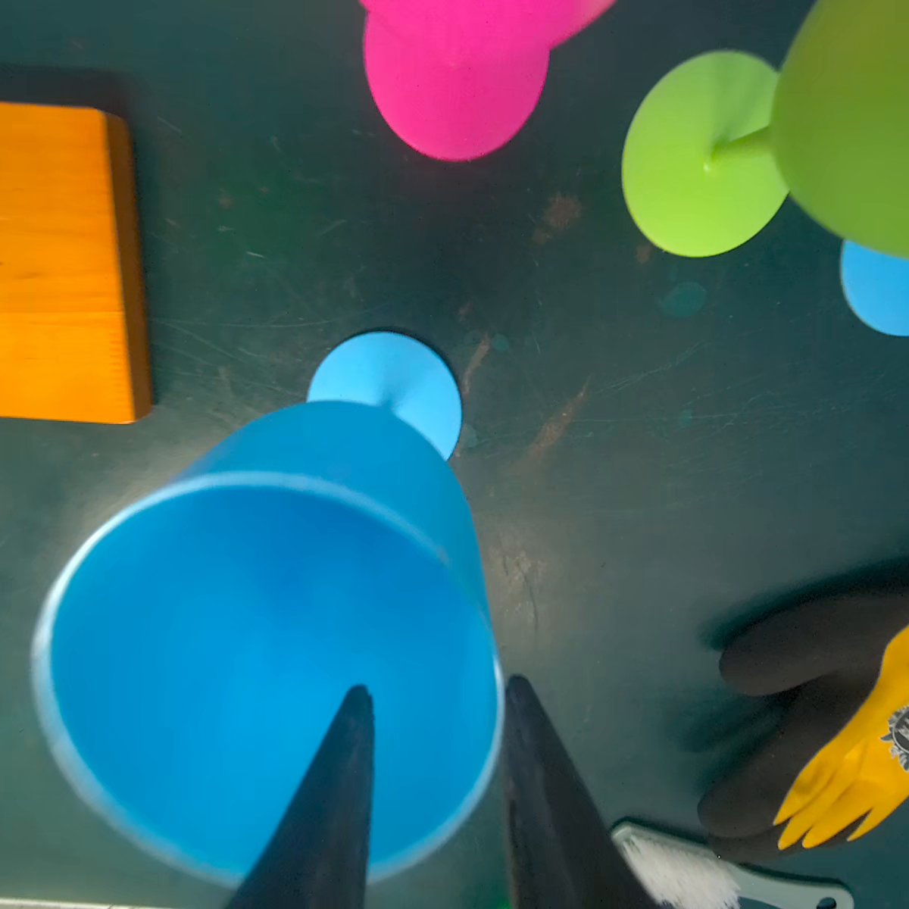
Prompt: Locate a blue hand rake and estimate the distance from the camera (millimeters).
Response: I can't tell, because I don't see any blue hand rake.

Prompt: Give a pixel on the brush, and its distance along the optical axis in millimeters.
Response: x=680, y=869, 309 mm

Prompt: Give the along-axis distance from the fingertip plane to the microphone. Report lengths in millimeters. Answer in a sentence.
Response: The camera can't see the microphone from here.

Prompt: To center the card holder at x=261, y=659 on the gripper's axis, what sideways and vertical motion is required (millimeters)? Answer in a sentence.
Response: I don't see any card holder in this image.

